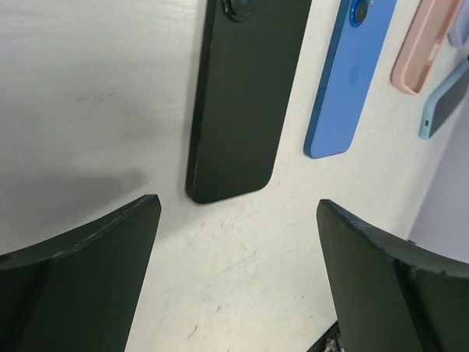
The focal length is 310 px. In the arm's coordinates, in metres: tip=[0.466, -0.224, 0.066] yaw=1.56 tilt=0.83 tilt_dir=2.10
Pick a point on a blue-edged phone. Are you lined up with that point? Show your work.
Blue-edged phone: pixel (369, 1)
Going straight down, the gripper lands at: (192, 174)
Offset right in the image ~ 0.155 m
Offset up in the image ~ 0.089 m
Image right, in the arm's axes = (cos(yaw), sin(yaw)) = (cos(1.56), sin(1.56)) = (0.011, 1.000)
Image up, in the arm's axes = (-sin(yaw), cos(yaw)) = (-1.000, 0.011)
Move = offset right * image right + offset up * image up = 0.155 * (0.011, 1.000) + 0.089 * (-1.000, 0.011) = (-0.087, 0.156) m
Target = tip + move = (0.466, -0.224) + (-0.087, 0.156) = (0.379, -0.068) m
Distance to move = sqrt((-0.087)**2 + 0.156**2) = 0.179 m
Lined up (within 0.02 m)? 0.179 >= 0.02, so no
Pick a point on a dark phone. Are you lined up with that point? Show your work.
Dark phone: pixel (257, 16)
Going straight down, the gripper lands at: (192, 174)
Offset right in the image ~ 0.044 m
Offset up in the image ~ 0.080 m
Image right, in the arm's axes = (cos(yaw), sin(yaw)) = (cos(1.56), sin(1.56)) = (0.011, 1.000)
Image up, in the arm's axes = (-sin(yaw), cos(yaw)) = (-1.000, 0.011)
Move = offset right * image right + offset up * image up = 0.044 * (0.011, 1.000) + 0.080 * (-1.000, 0.011) = (-0.080, 0.045) m
Target = tip + move = (0.466, -0.224) + (-0.080, 0.045) = (0.386, -0.179) m
Distance to move = sqrt((-0.080)**2 + 0.045**2) = 0.092 m
Lined up (within 0.02 m)? 0.092 >= 0.02, so no
